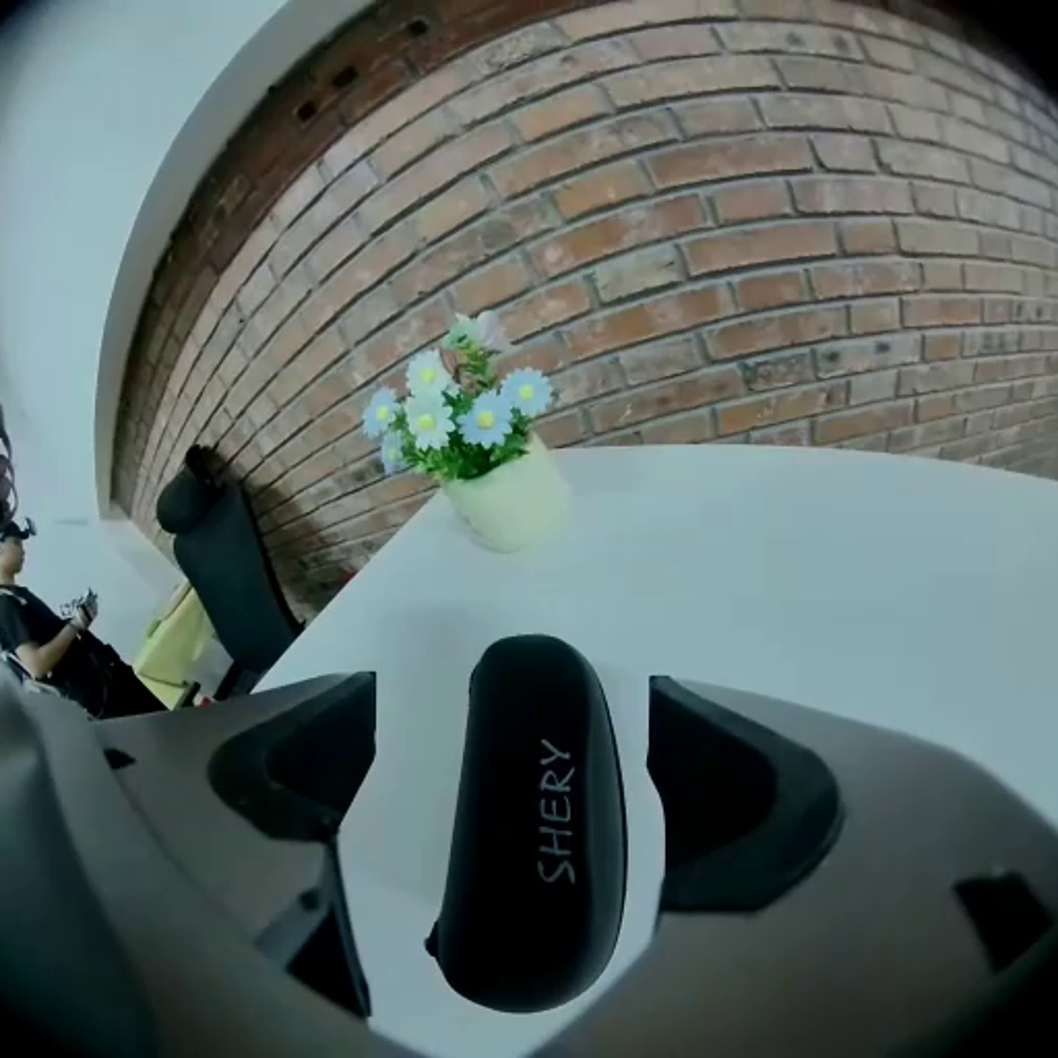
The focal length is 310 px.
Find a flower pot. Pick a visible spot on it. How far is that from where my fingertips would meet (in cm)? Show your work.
Where the fingertips would meet: at (479, 676), depth: about 10.7 cm
Flower pot: at (515, 505), depth: about 26.2 cm
Forward = object depth - fingertip depth = 26.2 - 10.7 = 15.5 cm
Right of the fingertips: about 2.1 cm
Down from the fingertips: about -7.3 cm
Total distance = sqrt(forward^2 + right^2 + down^2) = sqrt(15.5^2 + 2.1^2 + (-7.3)^2) = 17.3 cm
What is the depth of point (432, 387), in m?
0.216
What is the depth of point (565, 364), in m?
0.416
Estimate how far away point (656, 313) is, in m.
0.340
